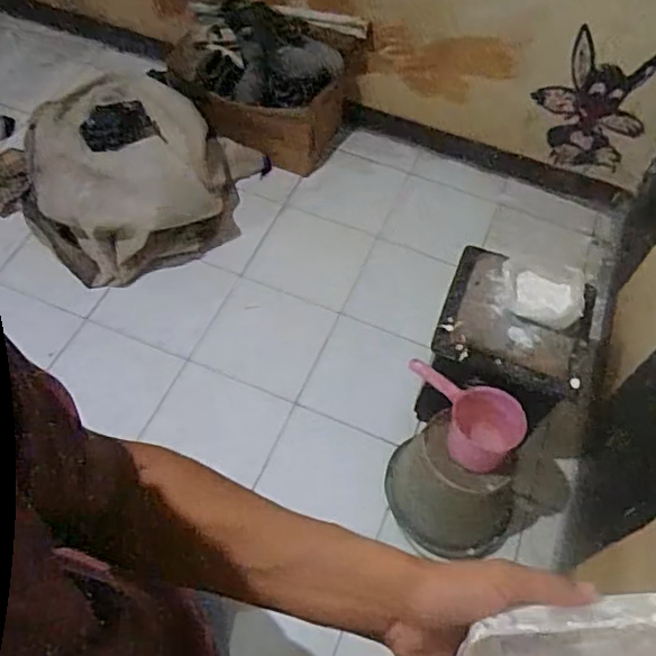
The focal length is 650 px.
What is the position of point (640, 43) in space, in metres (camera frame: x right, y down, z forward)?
(0.817, -0.744, 1.689)

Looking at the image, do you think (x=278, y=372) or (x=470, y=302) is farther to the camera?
(x=278, y=372)

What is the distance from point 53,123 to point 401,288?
0.94m

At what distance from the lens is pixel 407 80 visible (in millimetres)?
1837

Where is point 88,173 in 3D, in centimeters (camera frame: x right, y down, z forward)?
(-55.2, -35.5, 148.7)

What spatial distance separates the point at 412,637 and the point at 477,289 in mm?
975

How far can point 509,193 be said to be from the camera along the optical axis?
1.94 m

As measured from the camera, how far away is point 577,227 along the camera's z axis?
1911 mm

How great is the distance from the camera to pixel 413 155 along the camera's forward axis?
6.397 feet

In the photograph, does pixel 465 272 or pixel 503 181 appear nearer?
pixel 465 272

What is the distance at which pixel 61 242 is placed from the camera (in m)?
1.59

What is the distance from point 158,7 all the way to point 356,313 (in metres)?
0.98

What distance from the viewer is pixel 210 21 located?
1.68 m

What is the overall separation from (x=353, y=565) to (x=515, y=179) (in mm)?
1741

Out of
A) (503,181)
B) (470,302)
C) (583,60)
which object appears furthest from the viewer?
(503,181)

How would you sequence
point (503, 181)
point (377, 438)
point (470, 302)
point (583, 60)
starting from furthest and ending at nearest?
point (503, 181)
point (583, 60)
point (377, 438)
point (470, 302)

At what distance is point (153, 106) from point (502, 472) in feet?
3.89

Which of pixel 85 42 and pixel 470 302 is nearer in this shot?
pixel 470 302

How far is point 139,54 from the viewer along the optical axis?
1870 millimetres

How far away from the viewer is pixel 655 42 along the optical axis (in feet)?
5.50

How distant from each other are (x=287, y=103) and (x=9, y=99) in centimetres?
71.3

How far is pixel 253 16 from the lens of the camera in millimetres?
1630

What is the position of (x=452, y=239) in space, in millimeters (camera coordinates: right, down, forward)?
(347, -246, 1806)
